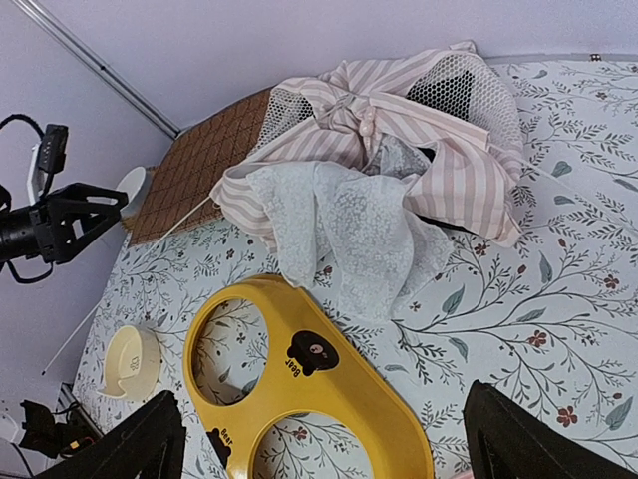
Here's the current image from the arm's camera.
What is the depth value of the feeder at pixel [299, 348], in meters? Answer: 0.314 m
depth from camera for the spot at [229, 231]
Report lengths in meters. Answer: 0.520 m
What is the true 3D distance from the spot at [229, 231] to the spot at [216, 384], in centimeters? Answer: 23.4 cm
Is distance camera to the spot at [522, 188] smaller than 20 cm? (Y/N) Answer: N
